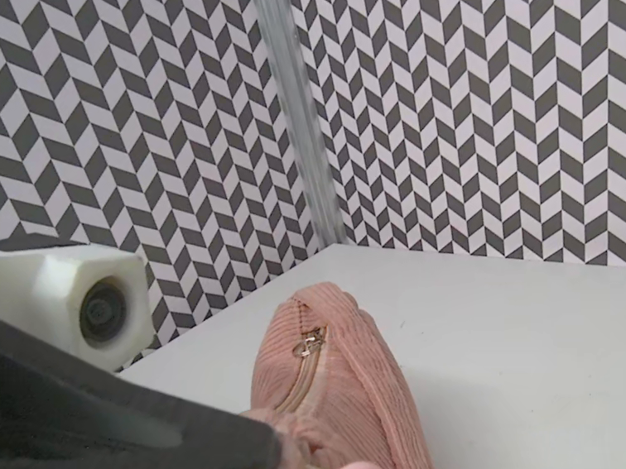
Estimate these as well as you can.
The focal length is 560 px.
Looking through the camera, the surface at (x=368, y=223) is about 74.9 centimeters away.
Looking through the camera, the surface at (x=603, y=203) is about 52.3 centimeters away.
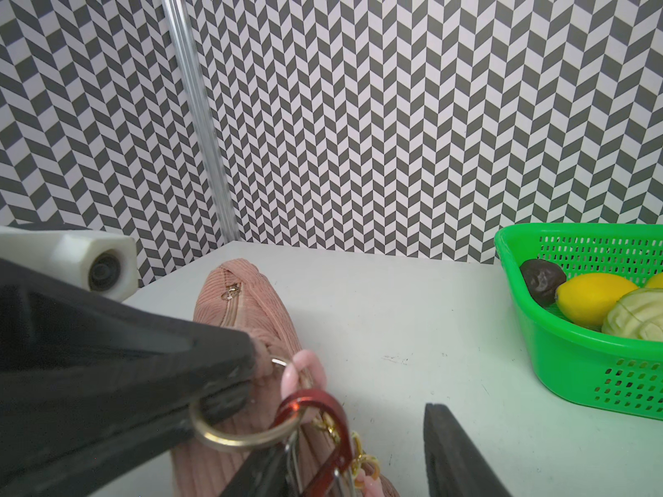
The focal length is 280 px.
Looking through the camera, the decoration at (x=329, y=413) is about 8.9 centimeters away.
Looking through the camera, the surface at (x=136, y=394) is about 7.1 centimeters away.
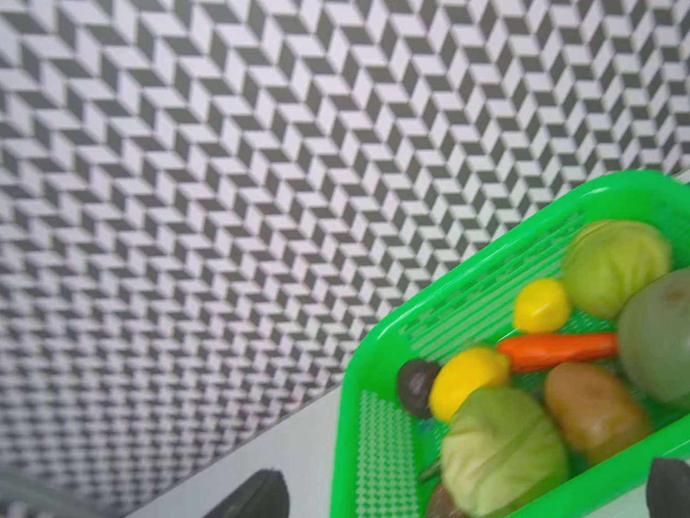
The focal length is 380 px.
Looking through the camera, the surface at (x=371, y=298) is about 53.1 centimeters away.
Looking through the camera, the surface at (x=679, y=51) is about 35.2 centimeters away.
